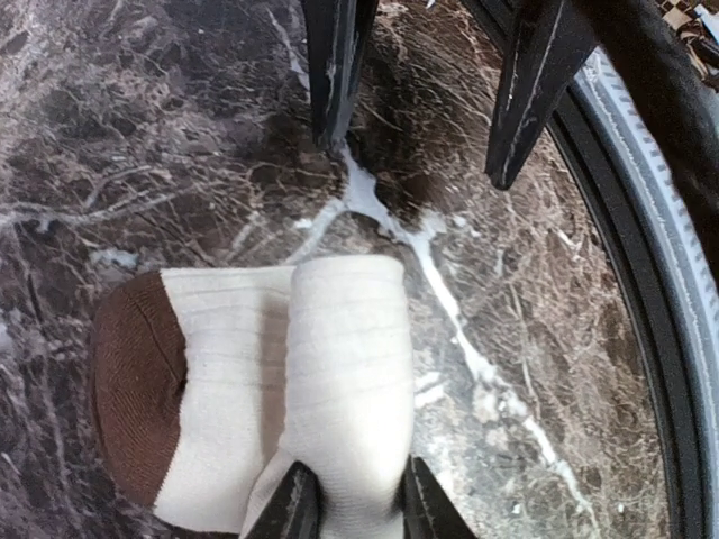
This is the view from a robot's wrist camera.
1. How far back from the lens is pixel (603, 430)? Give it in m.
Roughly 0.134 metres.
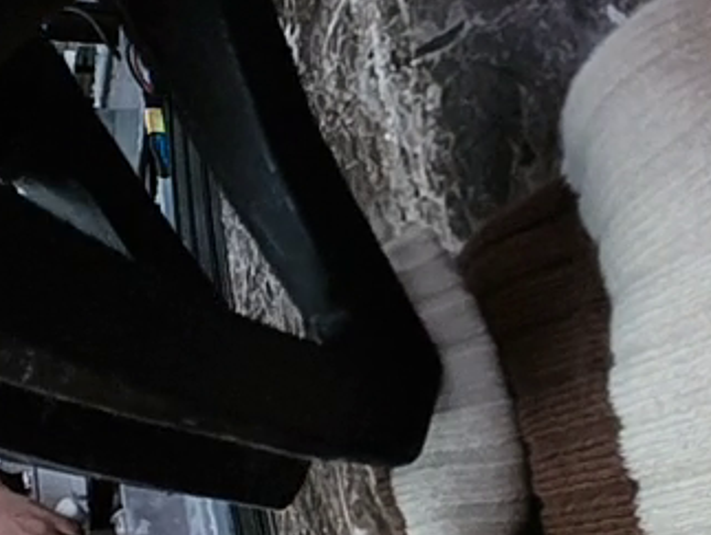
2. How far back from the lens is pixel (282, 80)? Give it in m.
Roughly 0.078 metres.
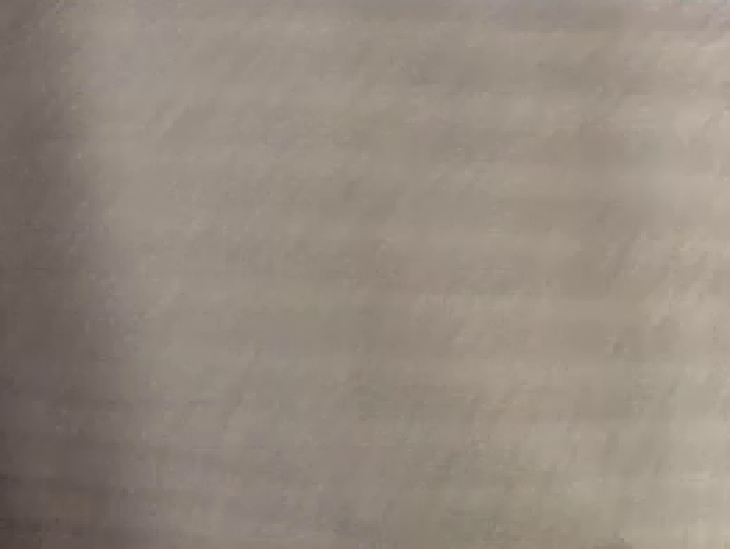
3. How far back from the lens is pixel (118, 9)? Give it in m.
Roughly 0.091 metres.
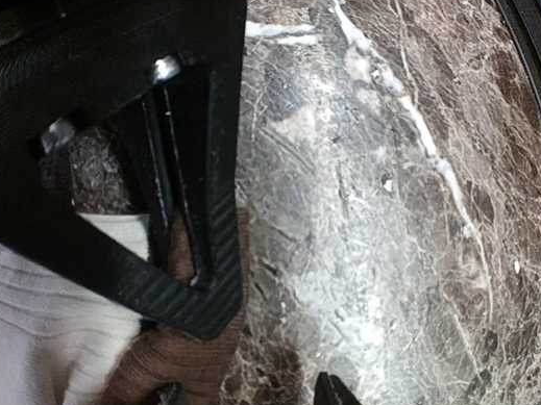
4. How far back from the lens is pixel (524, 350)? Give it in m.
Roughly 0.121 metres.
